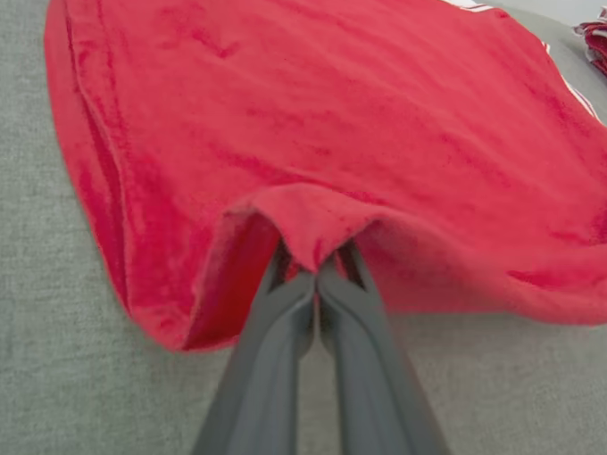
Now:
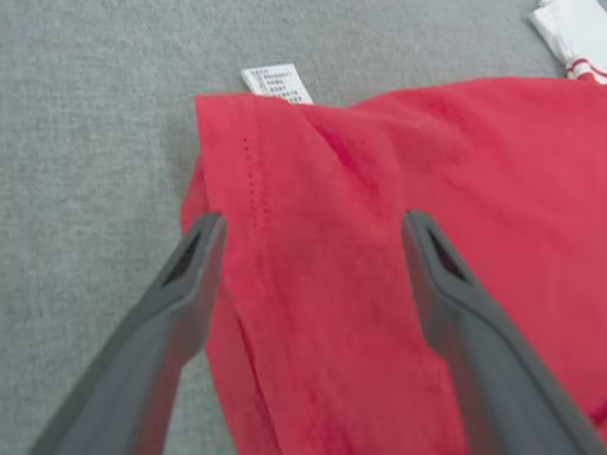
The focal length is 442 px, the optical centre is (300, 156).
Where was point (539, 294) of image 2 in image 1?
[426, 188]
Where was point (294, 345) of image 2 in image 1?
[196, 178]
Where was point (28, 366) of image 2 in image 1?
out of view
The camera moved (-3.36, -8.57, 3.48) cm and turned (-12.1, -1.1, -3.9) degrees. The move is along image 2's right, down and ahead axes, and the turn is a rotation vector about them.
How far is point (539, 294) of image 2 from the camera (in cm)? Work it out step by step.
Match in image 1: (426, 188)
Lens distortion: small
Without the rotation = (426, 188) rotated by (12.1, 1.1, 3.9) degrees = (437, 103)
Shift in y = 103 − 294 = -191 px
Pixels from centre = 103 − 156 = -53 px
Depth = (focal length × move down − pixels from centre × move ahead) / shift = (442 × (-8.57) − (-53) × 3.48) / (-191) = (-3787.94 − (-184.44)) / (-191) = -3603.5 / (-191) = 18.9 cm
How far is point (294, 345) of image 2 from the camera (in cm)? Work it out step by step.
Match in image 1: (196, 178)
Lens distortion: small
Without the rotation = (196, 178) rotated by (12.1, 1.1, 3.9) degrees = (206, 77)
Shift in y = 77 − 345 = -268 px
Pixels from centre = 77 − 156 = -79 px
Depth = (focal length × move down − pixels from centre × move ahead) / shift = (442 × (-8.57) − (-79) × 3.48) / (-268) = (-3787.94 − (-274.92)) / (-268) = -3513.02 / (-268) = 13.1 cm
